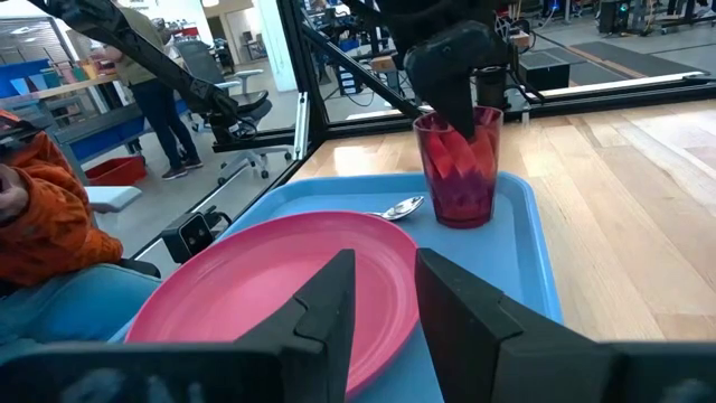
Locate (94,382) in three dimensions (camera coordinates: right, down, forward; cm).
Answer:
(-2.5, 1.7, 3.3)

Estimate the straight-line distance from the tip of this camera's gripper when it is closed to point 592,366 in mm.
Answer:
72

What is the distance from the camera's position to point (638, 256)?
0.302 meters

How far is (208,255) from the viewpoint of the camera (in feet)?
1.204

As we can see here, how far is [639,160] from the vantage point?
0.449 meters

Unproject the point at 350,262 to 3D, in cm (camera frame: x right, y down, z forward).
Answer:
(-0.2, 1.5, 9.2)

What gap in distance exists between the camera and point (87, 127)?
3.102 meters

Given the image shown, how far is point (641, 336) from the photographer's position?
234mm

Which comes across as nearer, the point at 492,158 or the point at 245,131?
the point at 492,158

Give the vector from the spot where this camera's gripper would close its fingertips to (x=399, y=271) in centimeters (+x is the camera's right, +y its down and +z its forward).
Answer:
(2.7, 4.3, 20.9)

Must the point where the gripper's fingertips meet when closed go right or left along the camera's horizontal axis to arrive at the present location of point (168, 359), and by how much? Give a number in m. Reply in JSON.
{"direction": "left", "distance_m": 0.028}

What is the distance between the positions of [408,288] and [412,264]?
2.2cm

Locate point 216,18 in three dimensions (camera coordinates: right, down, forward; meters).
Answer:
(-1.792, -2.329, 4.500)

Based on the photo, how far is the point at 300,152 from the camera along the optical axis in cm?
70.9

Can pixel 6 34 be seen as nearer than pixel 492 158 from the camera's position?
No

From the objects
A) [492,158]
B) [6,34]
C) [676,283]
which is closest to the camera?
[676,283]

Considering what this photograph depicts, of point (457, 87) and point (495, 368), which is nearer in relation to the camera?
point (495, 368)

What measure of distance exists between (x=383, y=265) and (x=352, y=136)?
494 mm

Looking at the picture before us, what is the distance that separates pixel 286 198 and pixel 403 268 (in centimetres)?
26.8

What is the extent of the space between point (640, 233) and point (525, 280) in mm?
135

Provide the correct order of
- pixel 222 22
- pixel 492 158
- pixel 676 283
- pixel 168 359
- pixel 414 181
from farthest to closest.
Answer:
1. pixel 222 22
2. pixel 414 181
3. pixel 492 158
4. pixel 676 283
5. pixel 168 359

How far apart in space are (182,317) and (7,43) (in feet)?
13.860

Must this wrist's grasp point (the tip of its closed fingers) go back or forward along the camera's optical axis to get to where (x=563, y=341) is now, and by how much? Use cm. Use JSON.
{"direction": "back", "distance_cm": 5.3}

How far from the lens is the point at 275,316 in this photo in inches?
2.51

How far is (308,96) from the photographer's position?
75.6 centimetres

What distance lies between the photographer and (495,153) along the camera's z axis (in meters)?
0.357

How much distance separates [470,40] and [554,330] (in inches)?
8.33
